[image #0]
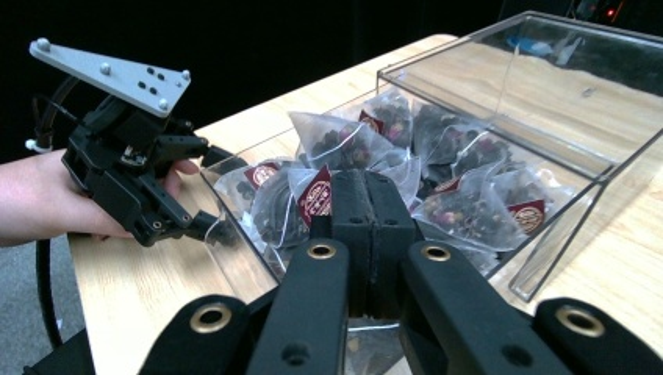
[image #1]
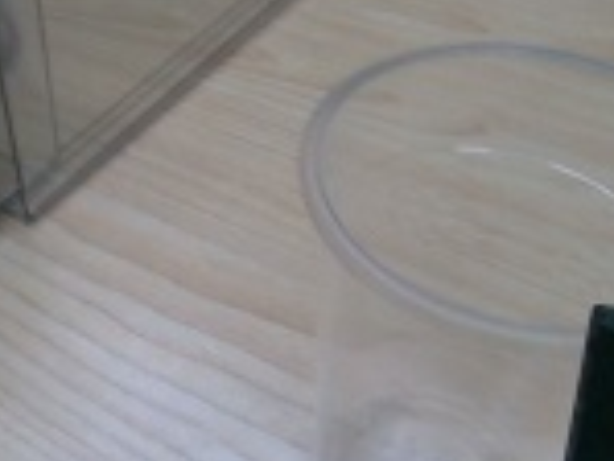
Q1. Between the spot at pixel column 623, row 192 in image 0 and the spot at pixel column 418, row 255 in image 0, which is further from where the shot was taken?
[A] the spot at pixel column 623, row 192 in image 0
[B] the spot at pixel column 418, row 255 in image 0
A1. A

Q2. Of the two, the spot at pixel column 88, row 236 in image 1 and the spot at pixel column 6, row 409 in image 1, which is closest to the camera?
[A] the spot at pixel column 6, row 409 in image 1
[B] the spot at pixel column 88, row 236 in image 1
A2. A

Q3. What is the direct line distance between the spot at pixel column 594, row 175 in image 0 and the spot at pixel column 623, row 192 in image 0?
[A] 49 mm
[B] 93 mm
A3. B

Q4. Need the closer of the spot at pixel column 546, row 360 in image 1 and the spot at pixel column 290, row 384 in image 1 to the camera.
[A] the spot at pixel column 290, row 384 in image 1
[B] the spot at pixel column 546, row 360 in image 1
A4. B

